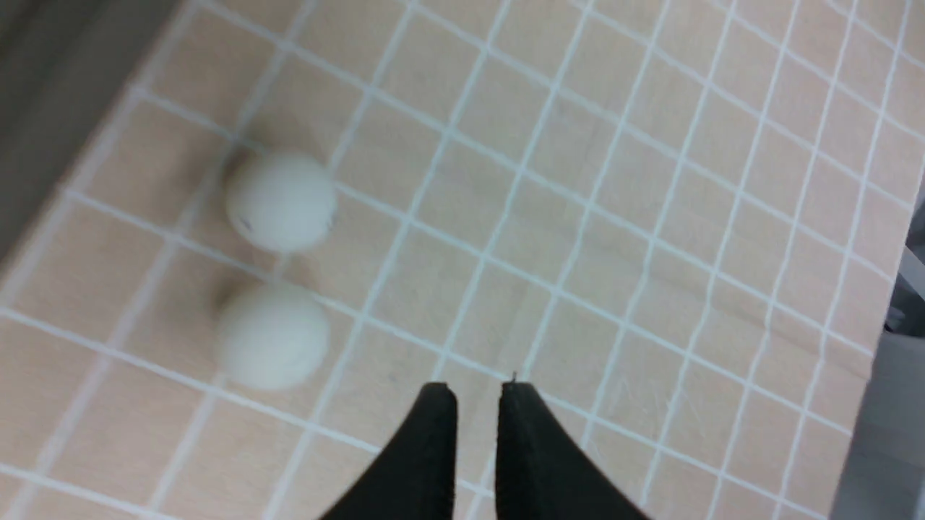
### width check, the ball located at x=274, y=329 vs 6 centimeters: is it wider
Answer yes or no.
no

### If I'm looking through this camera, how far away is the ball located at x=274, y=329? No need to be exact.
The ball located at x=274, y=329 sits about 21 centimeters away.

